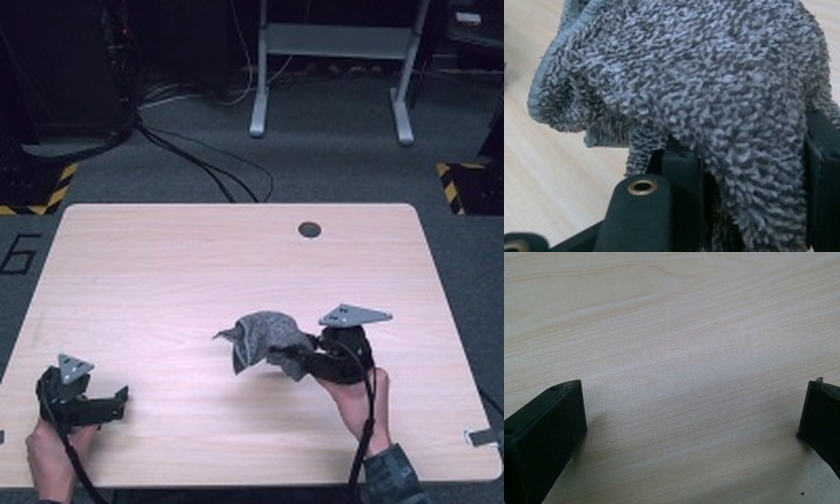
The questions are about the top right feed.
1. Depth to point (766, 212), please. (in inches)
It's 2.8 in away.
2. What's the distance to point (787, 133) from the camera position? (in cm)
About 7.6 cm.
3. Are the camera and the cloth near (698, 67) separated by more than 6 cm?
Yep
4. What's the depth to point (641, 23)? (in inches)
Approximately 3.8 in.
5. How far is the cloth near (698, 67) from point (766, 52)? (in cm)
1.7 cm or so.
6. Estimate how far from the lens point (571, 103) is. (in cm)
Close to 11.7 cm.
